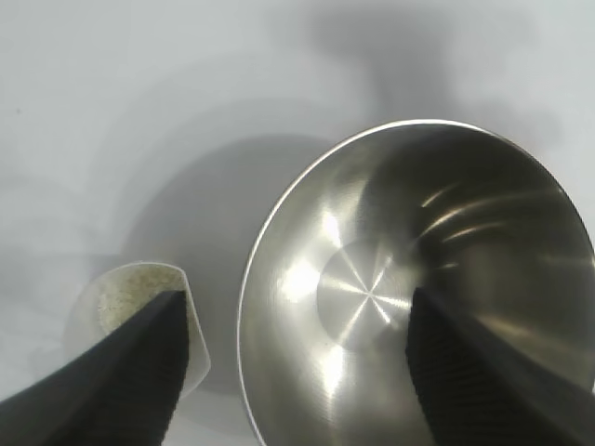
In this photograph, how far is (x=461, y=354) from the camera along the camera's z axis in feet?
0.297

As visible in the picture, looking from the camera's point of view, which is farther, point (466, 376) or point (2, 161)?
point (2, 161)

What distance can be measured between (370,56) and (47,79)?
0.691 ft

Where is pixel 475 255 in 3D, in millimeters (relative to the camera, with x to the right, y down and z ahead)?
(110, 29, 309)

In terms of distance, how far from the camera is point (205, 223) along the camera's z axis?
31.4 cm

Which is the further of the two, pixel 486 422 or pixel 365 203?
pixel 365 203

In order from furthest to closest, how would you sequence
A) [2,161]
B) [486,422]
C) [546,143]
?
[546,143] → [2,161] → [486,422]

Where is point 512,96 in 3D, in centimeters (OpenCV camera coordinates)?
(15.9, -8.7, 36.8)

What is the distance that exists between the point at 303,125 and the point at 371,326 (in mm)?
145

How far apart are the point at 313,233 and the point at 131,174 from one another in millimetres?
123

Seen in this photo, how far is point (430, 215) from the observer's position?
316mm

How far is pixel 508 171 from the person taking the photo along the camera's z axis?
0.267 metres

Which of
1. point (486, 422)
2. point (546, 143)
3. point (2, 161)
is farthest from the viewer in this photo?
point (546, 143)

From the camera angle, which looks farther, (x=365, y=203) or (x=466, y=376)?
(x=365, y=203)

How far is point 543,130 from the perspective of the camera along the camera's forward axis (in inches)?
14.58

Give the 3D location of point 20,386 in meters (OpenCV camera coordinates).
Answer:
(-0.168, 0.104, 0.287)

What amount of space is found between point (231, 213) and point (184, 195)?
0.032 m

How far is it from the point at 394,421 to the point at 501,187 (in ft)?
0.530

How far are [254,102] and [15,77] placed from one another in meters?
0.142

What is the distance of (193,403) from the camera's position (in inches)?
12.29

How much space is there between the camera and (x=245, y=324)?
239 mm

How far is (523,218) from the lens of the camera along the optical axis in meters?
0.279

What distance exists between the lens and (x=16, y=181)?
28.7 centimetres
